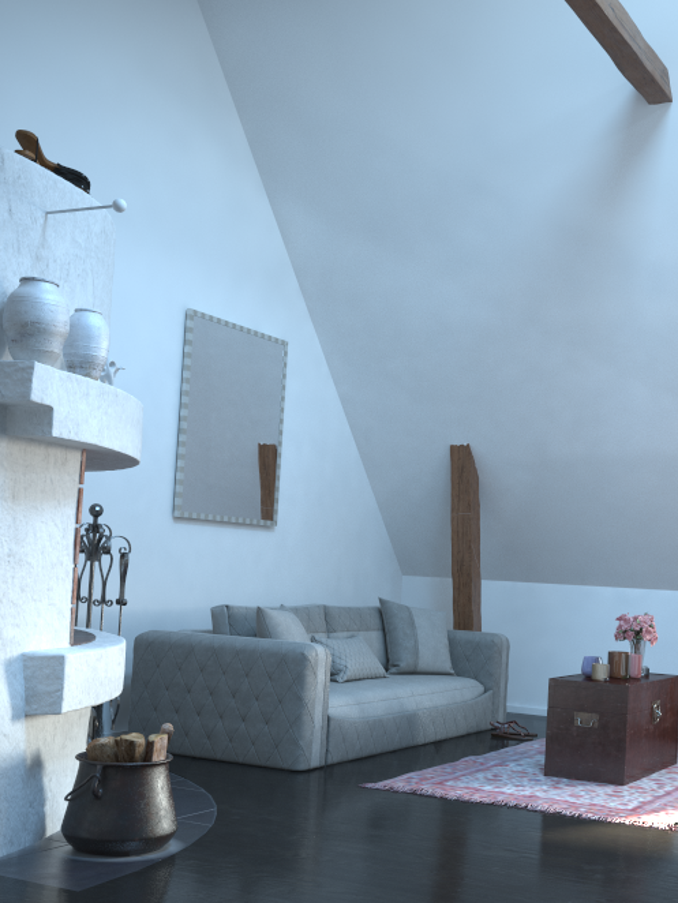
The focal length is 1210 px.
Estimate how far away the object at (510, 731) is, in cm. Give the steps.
Endpoints: (490, 730), (536, 734)
Actual span: about 28.6 cm
Span in the image = sqrt((536 - 490)^2 + (734 - 730)^2) = 46 px
Depth = focal length * actual span / span in the image = 1210 * 28.6 / 46 = 752.3 cm
